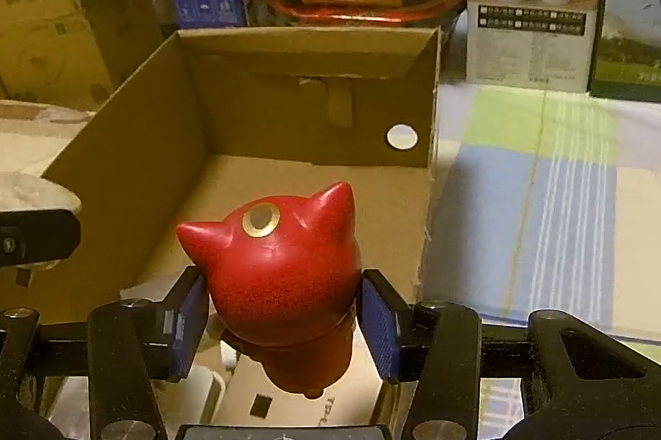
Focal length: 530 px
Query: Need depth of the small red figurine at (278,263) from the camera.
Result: About 12.3 cm
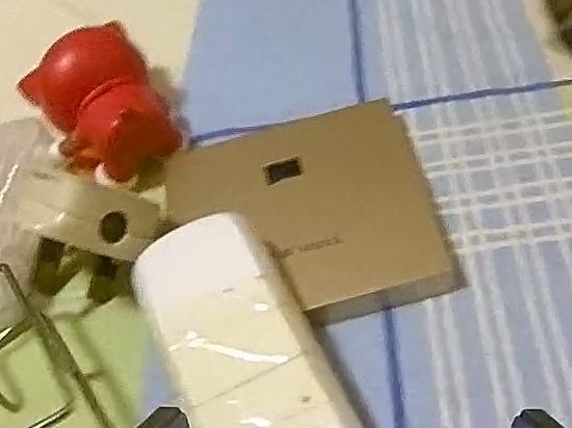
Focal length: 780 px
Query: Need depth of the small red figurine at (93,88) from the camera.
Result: About 28.0 cm
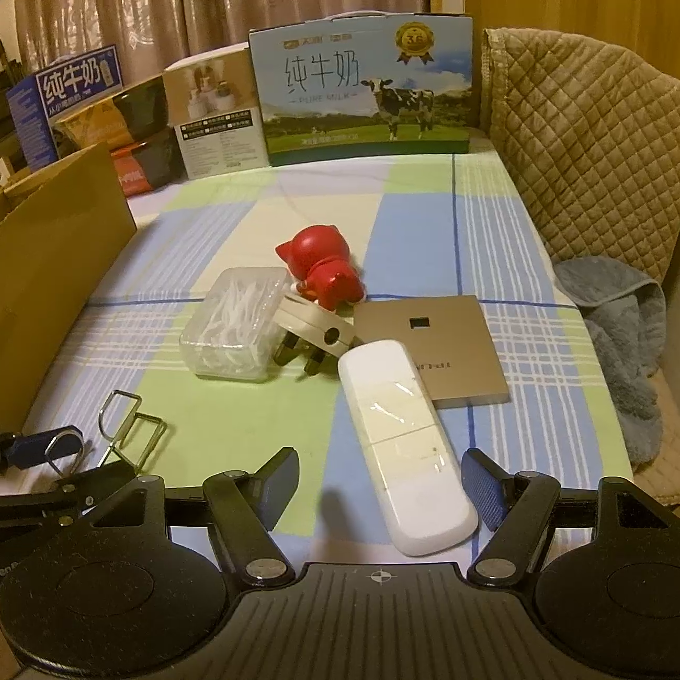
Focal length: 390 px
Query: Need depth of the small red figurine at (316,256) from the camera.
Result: About 26.4 cm
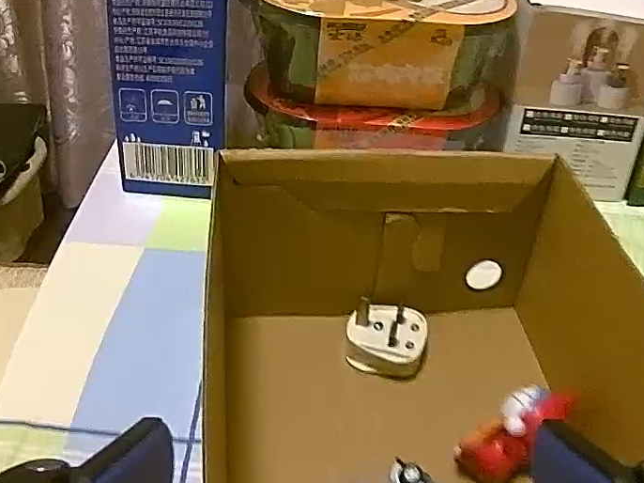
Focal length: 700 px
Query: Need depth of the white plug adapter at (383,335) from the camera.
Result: About 44.0 cm
